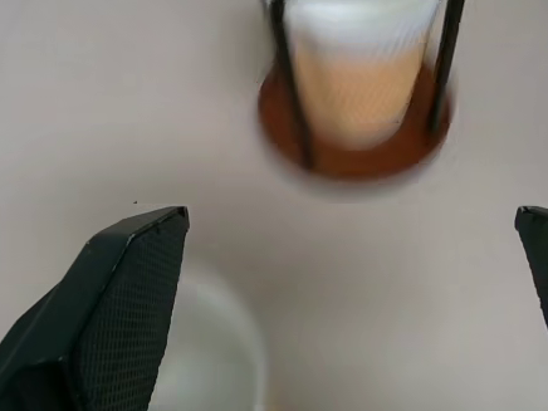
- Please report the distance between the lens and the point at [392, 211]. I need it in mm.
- approximately 242mm
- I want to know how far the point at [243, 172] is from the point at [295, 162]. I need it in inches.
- approximately 1.1in
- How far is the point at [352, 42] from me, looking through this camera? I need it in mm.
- approximately 190mm
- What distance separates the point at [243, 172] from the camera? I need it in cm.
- approximately 26.6cm
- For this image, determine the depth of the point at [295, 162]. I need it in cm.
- approximately 26.1cm
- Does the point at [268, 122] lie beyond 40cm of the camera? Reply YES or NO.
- NO
